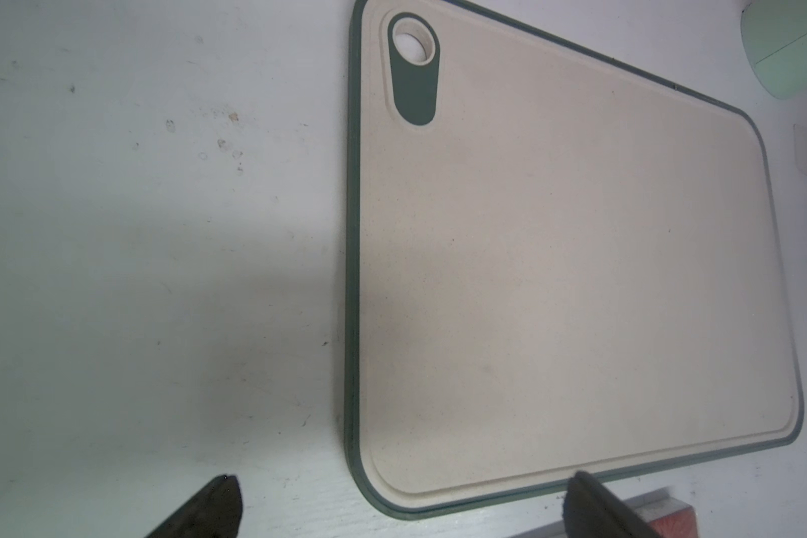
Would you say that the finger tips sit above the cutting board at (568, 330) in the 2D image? no
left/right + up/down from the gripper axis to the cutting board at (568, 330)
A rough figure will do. 10 cm right, 3 cm down
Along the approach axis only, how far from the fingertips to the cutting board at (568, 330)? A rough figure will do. 12 cm
